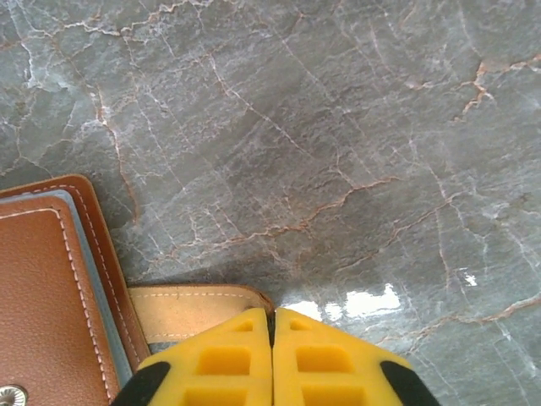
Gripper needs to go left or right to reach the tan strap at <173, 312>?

left

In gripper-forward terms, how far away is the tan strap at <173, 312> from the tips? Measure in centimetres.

1.4 centimetres

